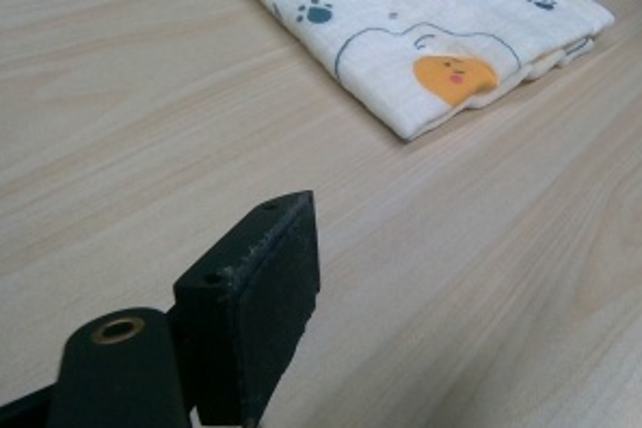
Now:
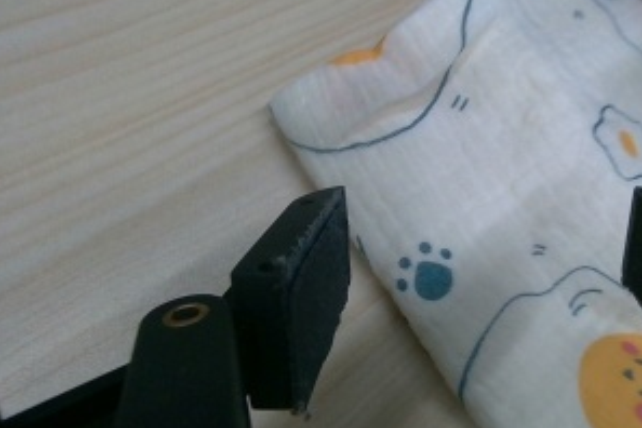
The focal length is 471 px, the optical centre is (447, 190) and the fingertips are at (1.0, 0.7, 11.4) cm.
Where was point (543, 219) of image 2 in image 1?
[396, 1]
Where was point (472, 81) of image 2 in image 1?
out of view
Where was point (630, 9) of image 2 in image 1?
out of view
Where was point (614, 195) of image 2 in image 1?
out of view
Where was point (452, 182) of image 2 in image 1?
out of view
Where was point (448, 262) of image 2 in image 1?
[330, 9]
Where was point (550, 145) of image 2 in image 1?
out of view
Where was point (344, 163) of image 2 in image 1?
out of view
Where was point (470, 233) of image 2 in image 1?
[347, 0]
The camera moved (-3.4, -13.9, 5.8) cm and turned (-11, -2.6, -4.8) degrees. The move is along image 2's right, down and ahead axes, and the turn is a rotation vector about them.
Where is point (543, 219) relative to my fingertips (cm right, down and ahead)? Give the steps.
Same point in image 1: (396, 1)
Lens distortion: small
Without the rotation = (396, 1) rotated by (11, 2.6, 4.8) degrees = (435, -117)
Shift in y = -117 − 219 = -336 px
Pixels from centre = -117 − 190 = -307 px
Depth = (focal length × move down − pixels from centre × move ahead) / shift = (471 × (-13.9) − (-307) × 5.8) / (-336) = (-6546.9 − (-1780.6)) / (-336) = -4766.3 / (-336) = 14.2 cm
Right of the camera = (x − centre x) × depth / focal length = (543 − 447) × 14.2 / 471 = 2.9 cm
Down from the camera = (y − centre y) × depth / focal length = (219 − 190) × 14.2 / 471 = 0.9 cm
Offset = (right, down, depth) − fingertips = (2.9, 0.9, 14.2) − (1.0, 0.7, 11.4) = (1.9, 0.2, 2.8) cm
Would closing now pinch that exact spot? no
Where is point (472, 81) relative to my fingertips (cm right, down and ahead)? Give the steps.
Same point in image 1: out of view, so can't triangulate
Depth by eye ≈ 14.7 cm
Right of the camera = (x − centre x) × depth / focal length = (472 − 447) × 14.7 / 471 = 0.8 cm
Down from the camera = (y − centre y) × depth / focal length = (81 − 190) × 14.7 / 471 = -3.4 cm
Offset = (right, down, depth) − fingertips = (0.8, -3.4, 14.7) − (1.0, 0.7, 11.4) = (-0.2, -4.1, 3.3) cm
Would closing now pinch that exact spot? no
